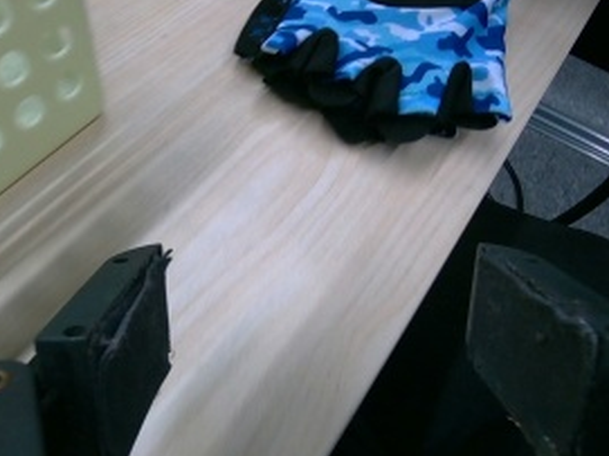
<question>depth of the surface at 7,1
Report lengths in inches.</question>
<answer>Its depth is about 4.3 in.</answer>
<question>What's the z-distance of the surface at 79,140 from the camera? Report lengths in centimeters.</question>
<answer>I'd say 16.1 cm.</answer>
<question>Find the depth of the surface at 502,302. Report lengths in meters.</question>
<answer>Roughly 0.089 m from the viewpoint.</answer>
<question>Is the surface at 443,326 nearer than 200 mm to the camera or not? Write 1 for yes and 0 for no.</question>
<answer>0</answer>
